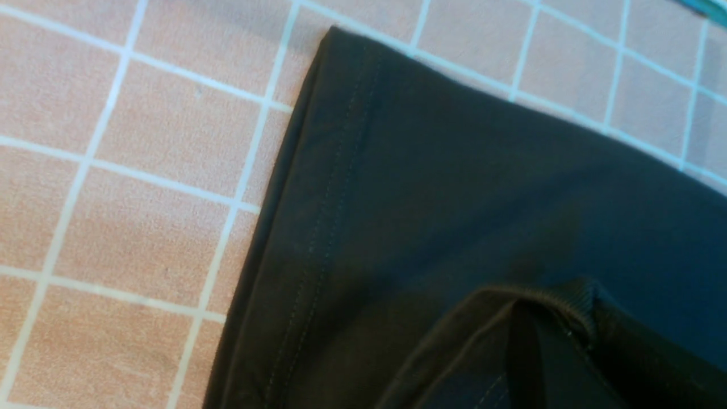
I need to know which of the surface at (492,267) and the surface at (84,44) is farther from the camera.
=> The surface at (492,267).
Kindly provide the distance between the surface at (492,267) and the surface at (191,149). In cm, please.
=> 13.1 cm.
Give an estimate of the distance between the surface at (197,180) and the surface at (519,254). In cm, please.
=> 13.8 cm.
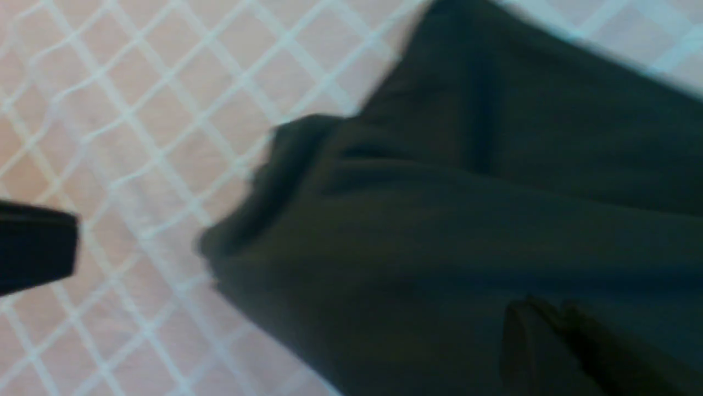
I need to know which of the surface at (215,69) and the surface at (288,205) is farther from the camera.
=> The surface at (215,69).
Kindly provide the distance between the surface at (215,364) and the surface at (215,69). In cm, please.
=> 20.9 cm.
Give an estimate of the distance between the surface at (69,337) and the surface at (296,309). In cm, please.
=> 18.4 cm.
